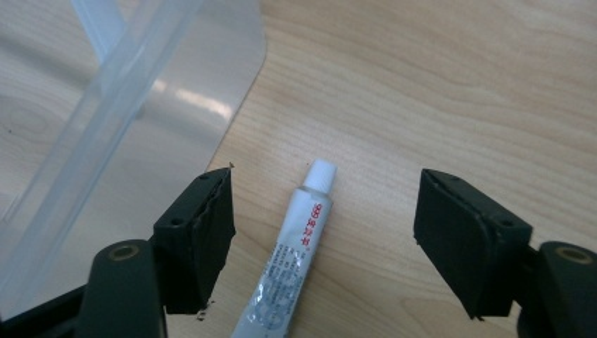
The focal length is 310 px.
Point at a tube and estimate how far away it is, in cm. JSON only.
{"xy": [264, 321], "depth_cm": 15.1}
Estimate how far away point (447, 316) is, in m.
0.162
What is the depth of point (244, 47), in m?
0.188
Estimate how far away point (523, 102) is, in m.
0.179
